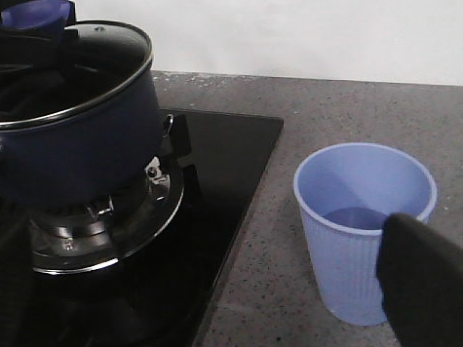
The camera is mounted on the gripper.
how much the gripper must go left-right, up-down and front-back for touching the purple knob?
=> left: 12.6 cm, up: 2.0 cm and forward: 26.1 cm
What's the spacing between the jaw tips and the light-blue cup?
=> ~16.6 cm
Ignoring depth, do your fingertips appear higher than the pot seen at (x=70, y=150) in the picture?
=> no
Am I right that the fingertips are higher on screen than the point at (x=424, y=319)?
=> yes
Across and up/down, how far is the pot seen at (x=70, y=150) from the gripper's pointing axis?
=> left: 9.2 cm and down: 5.9 cm
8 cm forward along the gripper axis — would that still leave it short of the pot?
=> yes
